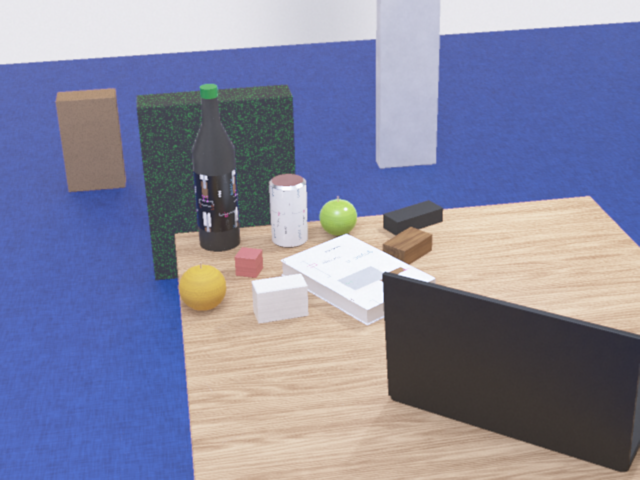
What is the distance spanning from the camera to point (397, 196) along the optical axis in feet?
13.887

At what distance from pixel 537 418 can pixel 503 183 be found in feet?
10.125

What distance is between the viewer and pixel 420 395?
1.405 meters

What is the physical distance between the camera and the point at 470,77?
5.623 m

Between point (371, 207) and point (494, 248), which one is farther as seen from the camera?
point (371, 207)

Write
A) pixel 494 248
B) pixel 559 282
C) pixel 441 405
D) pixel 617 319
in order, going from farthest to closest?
pixel 494 248 → pixel 559 282 → pixel 617 319 → pixel 441 405

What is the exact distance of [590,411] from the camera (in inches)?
49.88

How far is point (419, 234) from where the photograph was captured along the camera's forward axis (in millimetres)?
1832

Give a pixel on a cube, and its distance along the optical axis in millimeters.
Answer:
[249,262], 1759 millimeters

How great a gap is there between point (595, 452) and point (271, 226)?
784 mm

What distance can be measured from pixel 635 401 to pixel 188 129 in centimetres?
239.0

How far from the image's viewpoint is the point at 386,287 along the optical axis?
4.387 feet

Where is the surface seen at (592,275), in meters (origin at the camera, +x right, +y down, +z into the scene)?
(0.467, 0.061, 1.752)

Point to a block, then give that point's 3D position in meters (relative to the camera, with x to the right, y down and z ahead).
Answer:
[409, 245], at (0.157, 0.010, 1.795)

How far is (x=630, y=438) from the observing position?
1256mm

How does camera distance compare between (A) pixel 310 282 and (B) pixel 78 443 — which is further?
(B) pixel 78 443

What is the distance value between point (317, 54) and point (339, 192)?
2016 millimetres

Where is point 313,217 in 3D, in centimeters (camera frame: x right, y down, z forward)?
(-2.6, -9.0, 407.0)

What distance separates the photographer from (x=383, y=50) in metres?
4.260
